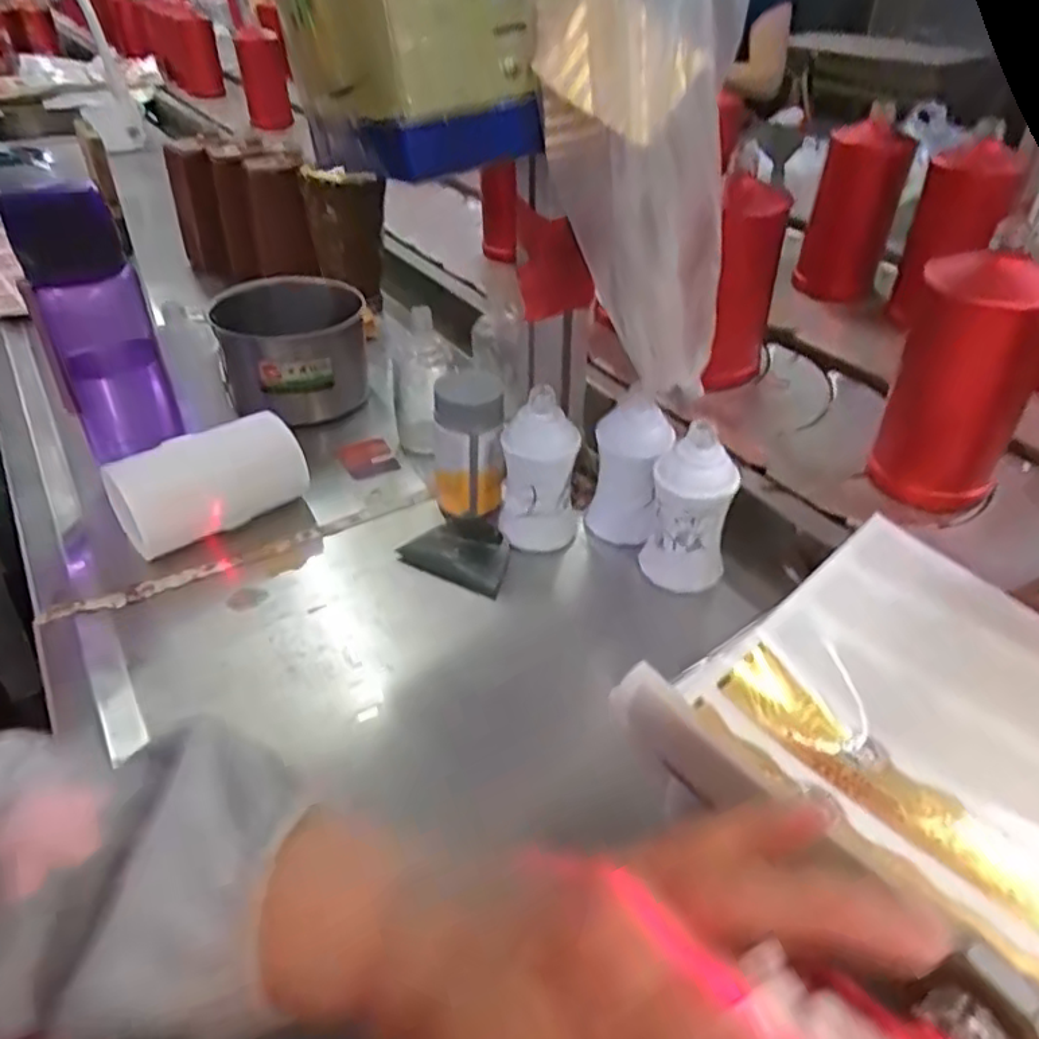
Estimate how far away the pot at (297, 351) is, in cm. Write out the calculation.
Edges: (209, 322), (363, 322)
True size ≈ 14.7 cm
Size in pixels = 363 - 209 = 154 px
Focal length ≈ 750 px
Distance from the camera = focal length × true size / size in pixels = 750 × 14.7 / 154 = 71.6 cm
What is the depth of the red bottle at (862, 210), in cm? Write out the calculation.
Edges: (880, 117), (822, 302)
True size ≈ 20.8 cm
Size in pixels = √((880 - 822)² + (302 - 117)²) = 194 px
Distance from the camera = focal length × true size / size in pixels = 750 × 20.8 / 194 = 80.4 cm
